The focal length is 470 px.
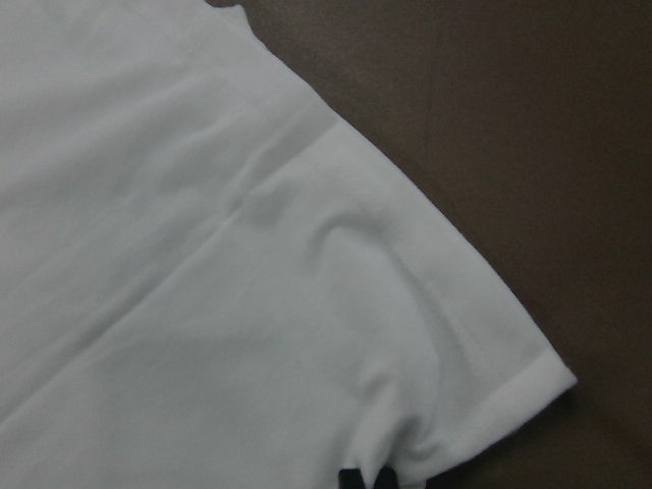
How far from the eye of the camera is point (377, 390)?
15.8 cm

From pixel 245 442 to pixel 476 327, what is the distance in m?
0.09

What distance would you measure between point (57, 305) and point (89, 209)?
0.04 meters

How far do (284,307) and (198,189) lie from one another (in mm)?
61

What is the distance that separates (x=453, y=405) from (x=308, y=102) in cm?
12.5

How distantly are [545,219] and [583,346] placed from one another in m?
0.04

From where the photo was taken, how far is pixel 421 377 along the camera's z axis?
15.6 cm

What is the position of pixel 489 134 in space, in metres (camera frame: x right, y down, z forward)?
(0.062, -0.041, 0.179)

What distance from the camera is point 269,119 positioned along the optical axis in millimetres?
190

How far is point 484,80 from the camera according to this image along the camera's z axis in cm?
18.5

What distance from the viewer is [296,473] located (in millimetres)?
159

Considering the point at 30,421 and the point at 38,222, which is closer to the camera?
the point at 30,421

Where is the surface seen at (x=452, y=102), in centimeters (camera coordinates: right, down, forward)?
(4.9, -5.5, 18.5)

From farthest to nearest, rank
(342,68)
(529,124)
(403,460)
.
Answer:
1. (342,68)
2. (529,124)
3. (403,460)

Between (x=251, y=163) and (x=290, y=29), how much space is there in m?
0.07

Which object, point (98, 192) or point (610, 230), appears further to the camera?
point (98, 192)

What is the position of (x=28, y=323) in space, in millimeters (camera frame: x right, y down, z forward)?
(-121, 33, 190)

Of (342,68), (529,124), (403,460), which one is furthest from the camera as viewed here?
(342,68)

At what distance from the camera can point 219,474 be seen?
0.16 meters

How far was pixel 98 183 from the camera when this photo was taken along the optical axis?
200 millimetres

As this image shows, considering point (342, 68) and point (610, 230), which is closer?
point (610, 230)

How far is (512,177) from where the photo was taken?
17.4 centimetres

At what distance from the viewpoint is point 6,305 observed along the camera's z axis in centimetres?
19.4
